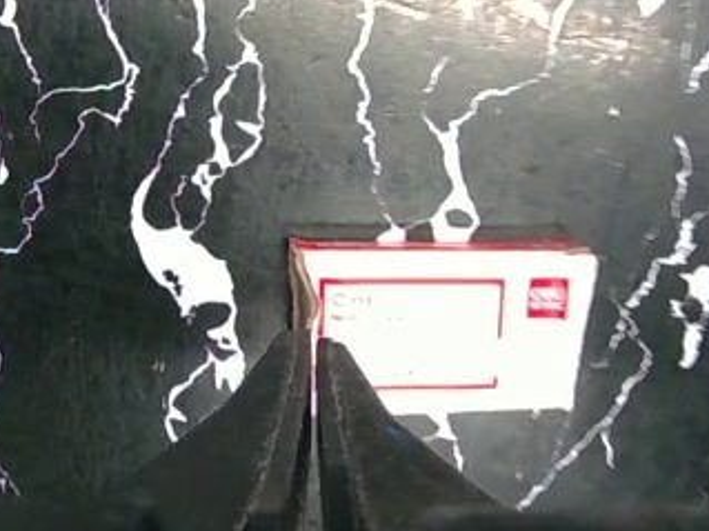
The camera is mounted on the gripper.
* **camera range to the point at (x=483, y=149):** 20 centimeters
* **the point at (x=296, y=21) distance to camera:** 19 centimeters
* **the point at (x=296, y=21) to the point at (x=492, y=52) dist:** 4 centimeters
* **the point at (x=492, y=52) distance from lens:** 20 centimeters
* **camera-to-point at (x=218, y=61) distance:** 19 centimeters
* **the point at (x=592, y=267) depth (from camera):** 20 centimeters
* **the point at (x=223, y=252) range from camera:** 20 centimeters
